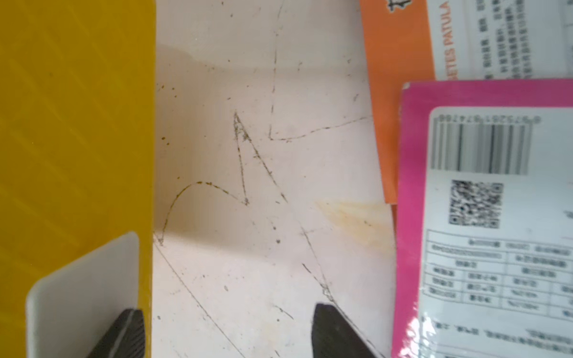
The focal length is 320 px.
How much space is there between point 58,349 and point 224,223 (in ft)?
0.407

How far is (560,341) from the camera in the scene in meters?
0.147

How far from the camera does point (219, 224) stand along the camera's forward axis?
19.5 centimetres

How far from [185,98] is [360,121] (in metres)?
0.101

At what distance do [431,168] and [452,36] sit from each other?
0.049 meters

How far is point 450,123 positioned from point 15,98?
14.5 cm

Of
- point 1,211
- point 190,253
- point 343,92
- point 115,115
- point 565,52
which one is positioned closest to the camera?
point 1,211

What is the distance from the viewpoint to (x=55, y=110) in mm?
70

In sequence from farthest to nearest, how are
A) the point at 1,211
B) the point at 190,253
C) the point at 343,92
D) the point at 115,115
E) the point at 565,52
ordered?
the point at 190,253, the point at 343,92, the point at 565,52, the point at 115,115, the point at 1,211

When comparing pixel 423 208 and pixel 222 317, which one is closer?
pixel 423 208

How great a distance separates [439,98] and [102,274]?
0.133 metres

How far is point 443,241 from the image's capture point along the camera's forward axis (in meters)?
0.147

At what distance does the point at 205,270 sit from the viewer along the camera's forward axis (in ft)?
0.669

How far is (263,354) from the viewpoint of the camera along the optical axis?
0.201 metres

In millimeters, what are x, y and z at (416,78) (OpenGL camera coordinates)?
(52, 39, -142)

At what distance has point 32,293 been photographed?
66 mm

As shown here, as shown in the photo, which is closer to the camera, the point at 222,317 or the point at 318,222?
the point at 318,222

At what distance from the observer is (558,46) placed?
5.10 inches

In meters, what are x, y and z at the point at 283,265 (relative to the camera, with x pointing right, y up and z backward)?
(-0.003, -0.044, -0.188)

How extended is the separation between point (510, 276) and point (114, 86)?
15.8cm

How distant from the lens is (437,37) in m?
0.137

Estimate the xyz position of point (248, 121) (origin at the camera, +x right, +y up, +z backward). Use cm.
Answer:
(-2.2, 3.0, -17.8)

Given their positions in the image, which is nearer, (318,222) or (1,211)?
(1,211)
